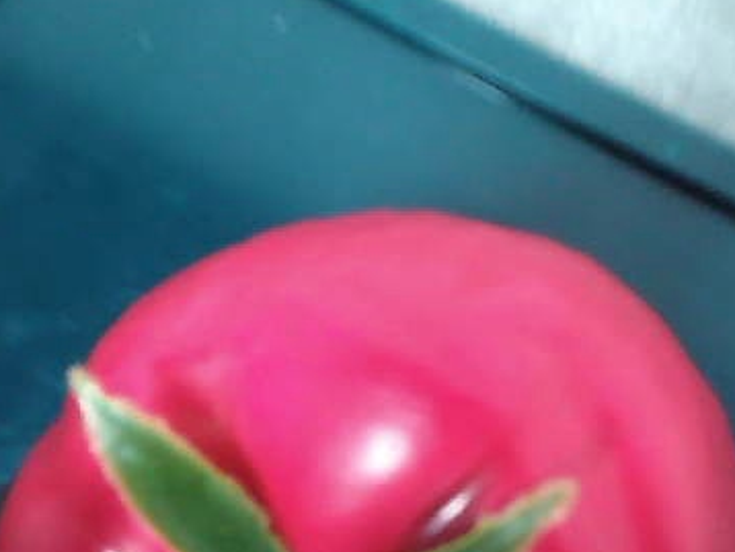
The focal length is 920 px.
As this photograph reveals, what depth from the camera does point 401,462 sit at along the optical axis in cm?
6.9

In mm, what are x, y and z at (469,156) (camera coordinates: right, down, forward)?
(18, -21, 165)

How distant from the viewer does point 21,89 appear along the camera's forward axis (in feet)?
0.569

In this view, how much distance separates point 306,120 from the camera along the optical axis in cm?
16.9

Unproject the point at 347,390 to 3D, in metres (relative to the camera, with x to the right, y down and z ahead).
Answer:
(-0.002, 0.009, 0.073)

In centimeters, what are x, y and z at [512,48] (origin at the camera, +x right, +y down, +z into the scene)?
(2.7, -4.2, 16.9)

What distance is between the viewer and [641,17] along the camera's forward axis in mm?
174

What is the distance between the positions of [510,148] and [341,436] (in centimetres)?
10.5

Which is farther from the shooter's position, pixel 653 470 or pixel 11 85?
pixel 11 85

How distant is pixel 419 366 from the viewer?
0.074m

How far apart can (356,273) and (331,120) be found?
0.093 metres

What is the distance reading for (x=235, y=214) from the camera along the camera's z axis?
0.540ft

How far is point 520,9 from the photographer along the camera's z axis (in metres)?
0.175

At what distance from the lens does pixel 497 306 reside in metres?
0.079

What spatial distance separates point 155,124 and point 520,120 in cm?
6.7

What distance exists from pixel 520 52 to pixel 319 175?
0.043 meters

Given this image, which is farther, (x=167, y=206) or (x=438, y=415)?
(x=167, y=206)

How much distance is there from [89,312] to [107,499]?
91mm

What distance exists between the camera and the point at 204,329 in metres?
0.079

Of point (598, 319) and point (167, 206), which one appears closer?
point (598, 319)

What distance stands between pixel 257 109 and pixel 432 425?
0.111 m
